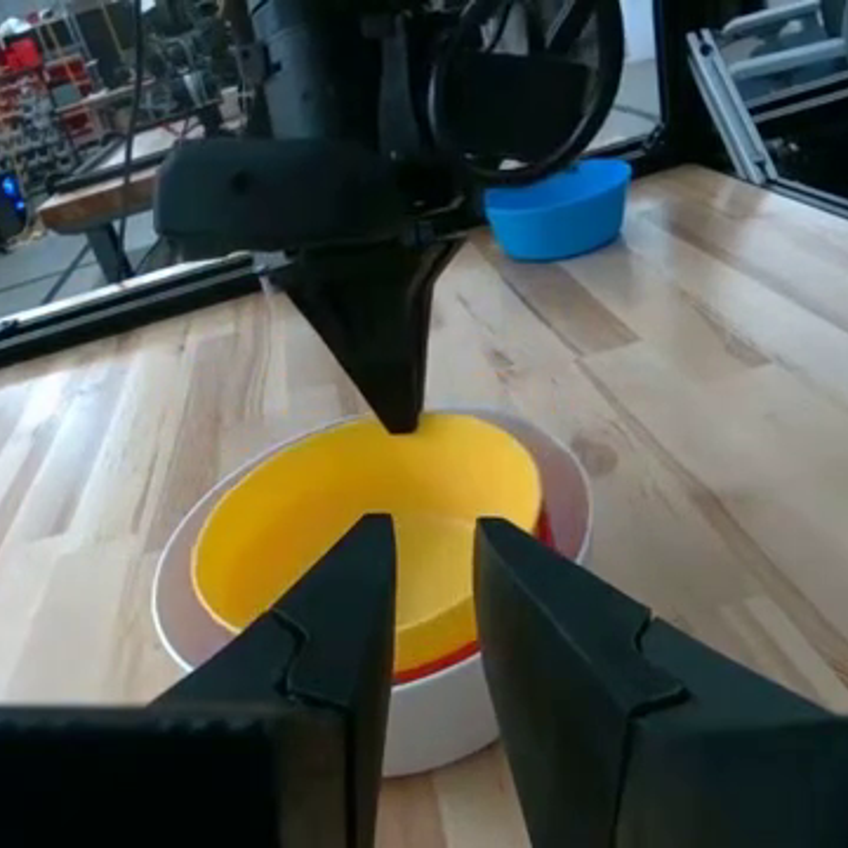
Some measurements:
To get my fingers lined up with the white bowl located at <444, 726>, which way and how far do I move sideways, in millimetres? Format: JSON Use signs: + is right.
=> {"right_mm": 12}
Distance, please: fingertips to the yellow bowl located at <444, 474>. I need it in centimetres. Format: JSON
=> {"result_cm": 18.7}
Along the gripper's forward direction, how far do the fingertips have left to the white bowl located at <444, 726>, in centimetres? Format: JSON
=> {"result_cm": 8.8}
